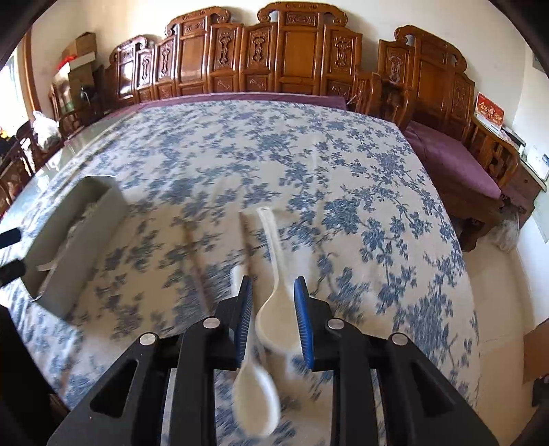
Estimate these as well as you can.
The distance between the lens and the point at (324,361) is 6.4 cm.
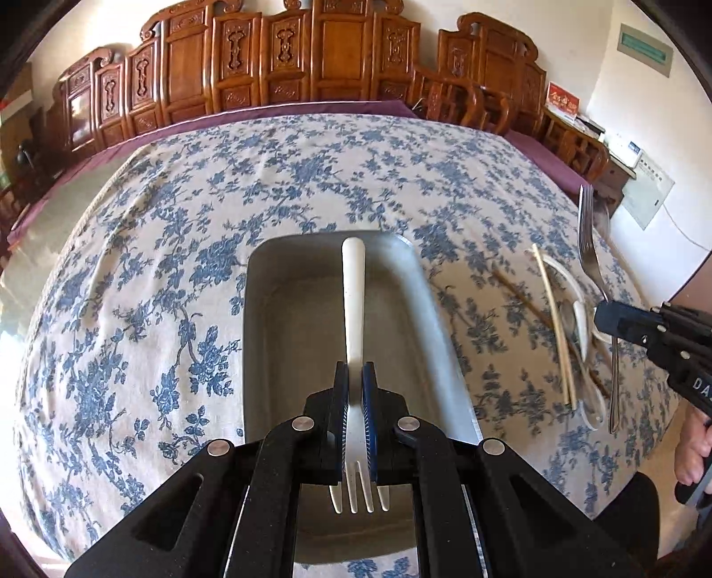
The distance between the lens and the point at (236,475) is 6.2 cm.
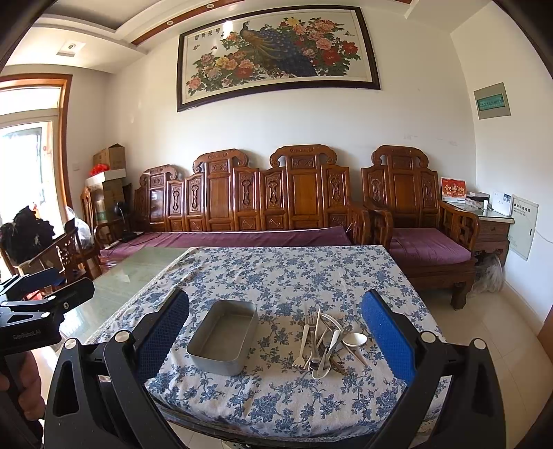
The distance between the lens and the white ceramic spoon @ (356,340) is 42.6 cm.
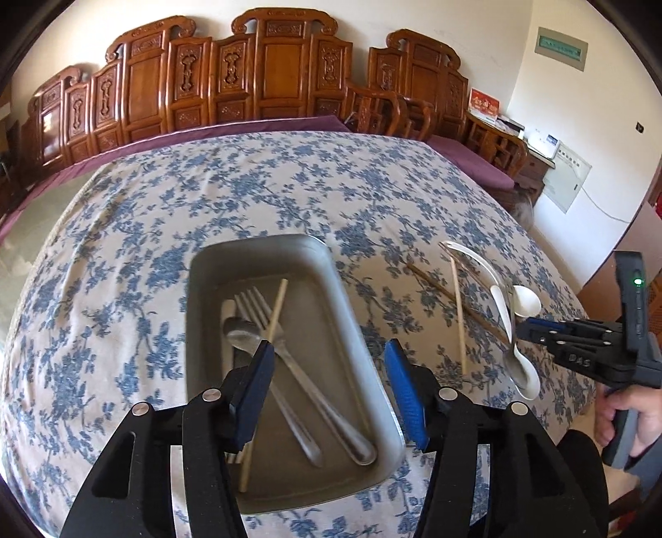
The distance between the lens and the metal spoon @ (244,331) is 20.6 cm.
